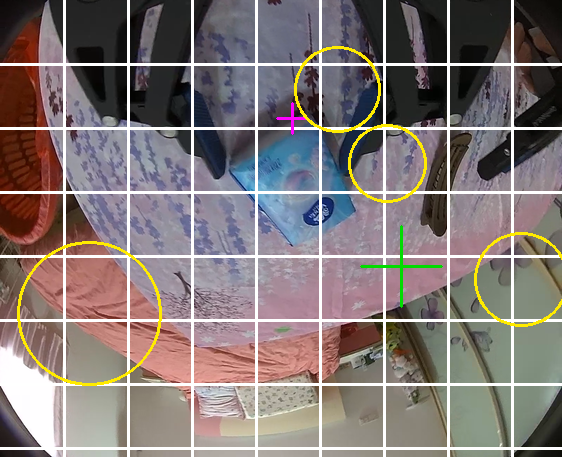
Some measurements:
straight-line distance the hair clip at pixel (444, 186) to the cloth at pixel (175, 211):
8.8 inches
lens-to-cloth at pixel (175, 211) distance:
5.5 inches
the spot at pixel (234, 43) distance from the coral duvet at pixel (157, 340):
45.3 inches
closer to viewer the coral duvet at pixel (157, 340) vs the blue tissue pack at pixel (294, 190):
The blue tissue pack
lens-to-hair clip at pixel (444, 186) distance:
6.0 inches
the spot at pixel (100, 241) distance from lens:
16.9 inches
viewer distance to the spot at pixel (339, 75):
4.0 inches
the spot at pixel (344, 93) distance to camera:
4.2 inches
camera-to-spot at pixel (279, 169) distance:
4.3 inches
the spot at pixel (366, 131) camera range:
3.1 inches
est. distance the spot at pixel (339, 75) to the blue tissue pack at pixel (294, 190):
2.9 inches
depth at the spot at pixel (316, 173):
4.5 inches
